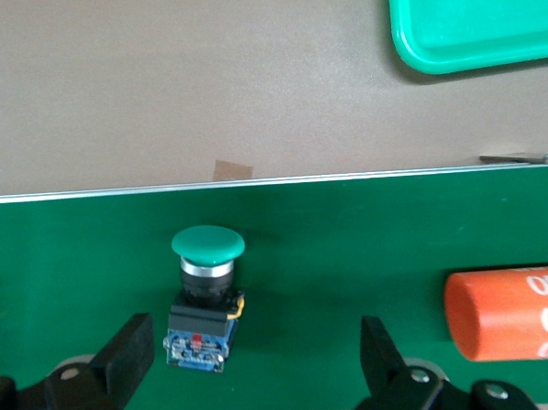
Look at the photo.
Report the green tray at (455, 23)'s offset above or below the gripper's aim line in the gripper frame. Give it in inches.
6.8 inches up

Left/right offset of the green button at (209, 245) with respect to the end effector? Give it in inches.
1.1 inches left

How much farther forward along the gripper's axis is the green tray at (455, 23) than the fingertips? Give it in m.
0.106 meters

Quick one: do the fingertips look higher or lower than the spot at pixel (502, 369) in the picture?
higher

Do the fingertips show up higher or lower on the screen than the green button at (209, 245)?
lower

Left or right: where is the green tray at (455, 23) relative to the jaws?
right

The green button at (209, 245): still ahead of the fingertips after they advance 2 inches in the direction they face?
no

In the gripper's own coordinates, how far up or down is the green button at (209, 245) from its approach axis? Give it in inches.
1.2 inches up

